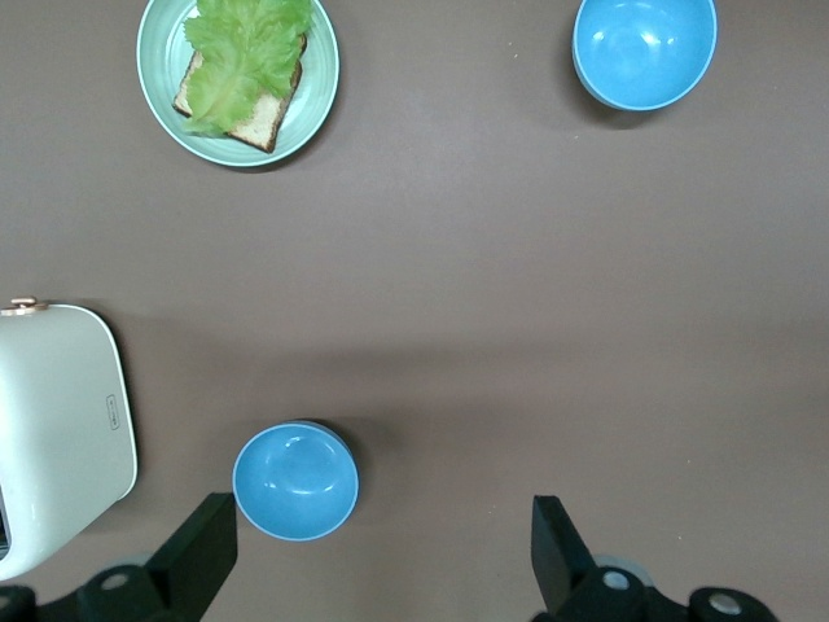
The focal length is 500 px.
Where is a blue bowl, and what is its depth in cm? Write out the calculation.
Position in the image: (294, 472)
Opposite edges: (281, 424), (310, 539)
Span in the image = √((310 - 281)² + (539 - 424)²) = 119 px
True span ≈ 13.3 cm
Distance = focal length × true span / span in the image = 500 × 13.3 / 119 = 55.9 cm
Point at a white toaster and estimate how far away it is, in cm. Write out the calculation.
Position in the image: (68, 439)
Opposite edges: (68, 305), (68, 541)
Span in the image = 541 - 305 = 236 px
True span ≈ 23.8 cm
Distance = focal length × true span / span in the image = 500 × 23.8 / 236 = 50.4 cm
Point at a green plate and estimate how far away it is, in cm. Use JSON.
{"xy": [162, 51], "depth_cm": 50.0}
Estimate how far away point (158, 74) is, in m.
0.500
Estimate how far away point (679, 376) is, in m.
0.578
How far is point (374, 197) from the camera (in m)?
0.542
